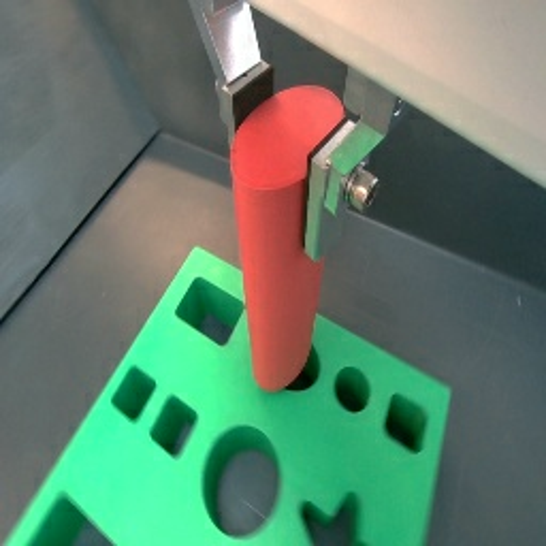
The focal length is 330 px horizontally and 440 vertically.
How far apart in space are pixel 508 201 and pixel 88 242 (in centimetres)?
44.4

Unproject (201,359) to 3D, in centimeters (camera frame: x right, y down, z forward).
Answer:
(-5.2, 5.1, 26.3)

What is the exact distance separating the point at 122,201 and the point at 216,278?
0.645 ft

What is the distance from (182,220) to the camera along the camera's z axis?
397 mm

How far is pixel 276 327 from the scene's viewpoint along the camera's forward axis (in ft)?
0.56

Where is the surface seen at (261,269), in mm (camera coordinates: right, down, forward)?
(-2, -1, 140)

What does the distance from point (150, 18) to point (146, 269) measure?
0.22 meters

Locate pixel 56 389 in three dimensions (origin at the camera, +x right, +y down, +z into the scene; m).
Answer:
(-0.198, 0.082, 0.310)

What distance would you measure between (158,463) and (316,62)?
30.2 centimetres

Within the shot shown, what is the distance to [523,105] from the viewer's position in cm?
6.0

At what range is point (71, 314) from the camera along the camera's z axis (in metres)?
0.35

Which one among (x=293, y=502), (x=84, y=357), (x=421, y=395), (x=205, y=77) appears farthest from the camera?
(x=205, y=77)

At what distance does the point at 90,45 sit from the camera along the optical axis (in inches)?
16.61

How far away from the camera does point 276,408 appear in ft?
0.79

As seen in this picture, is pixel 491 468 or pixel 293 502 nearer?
pixel 293 502

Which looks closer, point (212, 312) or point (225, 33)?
point (225, 33)

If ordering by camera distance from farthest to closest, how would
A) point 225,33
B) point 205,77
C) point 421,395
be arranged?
point 205,77, point 421,395, point 225,33

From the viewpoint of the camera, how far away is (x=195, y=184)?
1.395 feet

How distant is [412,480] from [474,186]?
0.712 feet

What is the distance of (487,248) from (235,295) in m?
0.26

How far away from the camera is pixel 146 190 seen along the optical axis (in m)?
0.42

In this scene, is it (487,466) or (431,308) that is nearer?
(487,466)

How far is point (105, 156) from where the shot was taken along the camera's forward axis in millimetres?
425
